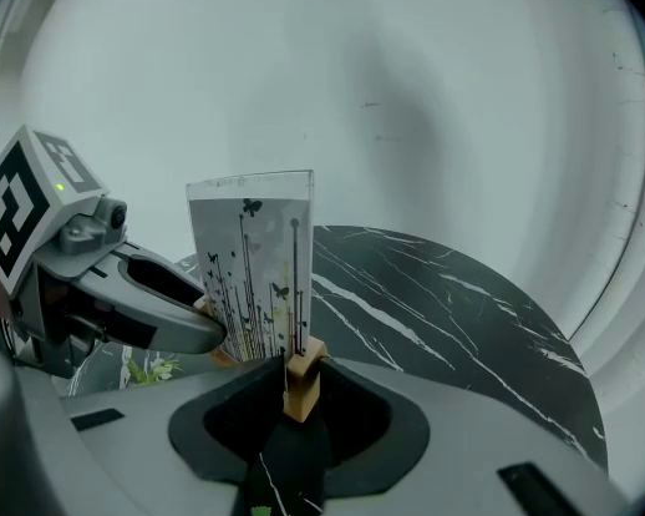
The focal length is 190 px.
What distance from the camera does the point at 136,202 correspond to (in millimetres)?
363

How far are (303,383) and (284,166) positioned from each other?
1.502 ft

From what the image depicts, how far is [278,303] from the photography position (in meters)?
0.10

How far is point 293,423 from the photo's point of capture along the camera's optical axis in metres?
0.12

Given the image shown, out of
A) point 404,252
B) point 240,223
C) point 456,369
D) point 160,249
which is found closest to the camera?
point 240,223

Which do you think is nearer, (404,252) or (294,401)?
(294,401)

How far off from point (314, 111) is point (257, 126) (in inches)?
5.52

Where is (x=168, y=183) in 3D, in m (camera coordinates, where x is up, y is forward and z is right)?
(0.220, 0.421, -0.433)

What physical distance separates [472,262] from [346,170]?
1.064 feet

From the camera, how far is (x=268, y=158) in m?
0.43

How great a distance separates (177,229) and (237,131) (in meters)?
0.31

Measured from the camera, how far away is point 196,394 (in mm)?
53

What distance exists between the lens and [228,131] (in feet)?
1.29

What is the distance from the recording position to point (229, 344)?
0.12m

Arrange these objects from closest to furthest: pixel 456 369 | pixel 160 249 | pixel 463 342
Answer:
pixel 456 369 < pixel 463 342 < pixel 160 249

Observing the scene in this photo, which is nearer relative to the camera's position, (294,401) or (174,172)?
(294,401)

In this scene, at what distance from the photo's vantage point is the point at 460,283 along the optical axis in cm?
25.0

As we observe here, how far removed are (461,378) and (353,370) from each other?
0.452 ft

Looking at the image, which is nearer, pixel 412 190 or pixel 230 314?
pixel 230 314

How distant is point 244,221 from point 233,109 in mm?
468

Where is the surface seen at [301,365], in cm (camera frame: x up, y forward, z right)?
(-6.1, 9.7, -1.1)

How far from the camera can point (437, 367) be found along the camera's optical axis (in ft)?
0.50

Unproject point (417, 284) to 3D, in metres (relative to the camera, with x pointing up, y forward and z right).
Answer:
(-0.038, 0.260, 0.139)
